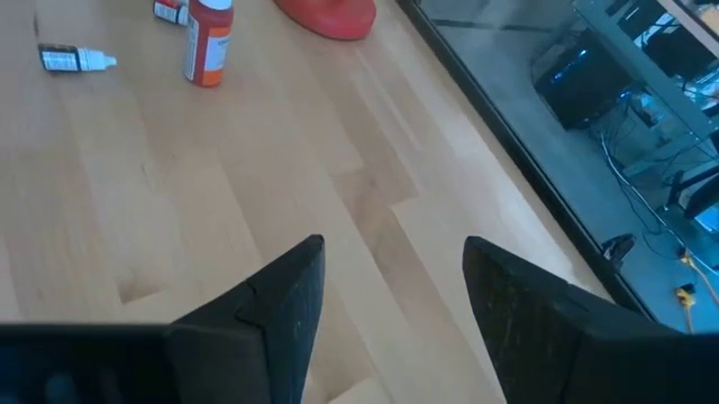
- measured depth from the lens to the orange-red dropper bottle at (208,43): 30.1 cm
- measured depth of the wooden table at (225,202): 29.0 cm
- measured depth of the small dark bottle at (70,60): 28.0 cm
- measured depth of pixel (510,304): 8.0 cm
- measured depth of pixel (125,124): 28.7 cm
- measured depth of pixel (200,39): 29.9 cm
